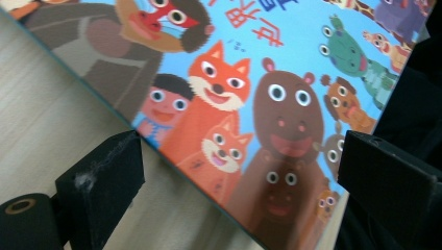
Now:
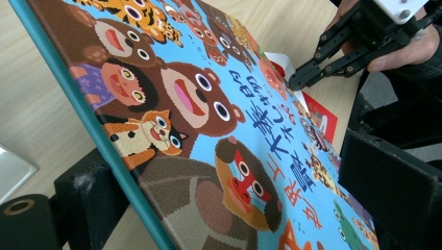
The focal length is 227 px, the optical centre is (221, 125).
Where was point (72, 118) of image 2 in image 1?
out of view
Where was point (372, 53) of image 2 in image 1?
out of view
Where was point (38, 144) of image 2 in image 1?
out of view
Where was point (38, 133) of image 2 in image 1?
out of view
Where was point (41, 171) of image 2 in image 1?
out of view
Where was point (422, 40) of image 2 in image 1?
out of view
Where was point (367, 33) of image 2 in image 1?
out of view
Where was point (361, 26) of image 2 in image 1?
out of view
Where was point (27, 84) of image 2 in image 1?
out of view
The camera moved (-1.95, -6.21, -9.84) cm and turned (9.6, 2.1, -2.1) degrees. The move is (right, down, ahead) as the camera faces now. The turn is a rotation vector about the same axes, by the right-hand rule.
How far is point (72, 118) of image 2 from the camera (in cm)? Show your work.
Match in image 1: out of view, so can't triangulate
Estimated depth ≈ 20.4 cm
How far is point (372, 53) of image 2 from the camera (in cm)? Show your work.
Match in image 1: out of view, so can't triangulate
Estimated depth ≈ 24.4 cm
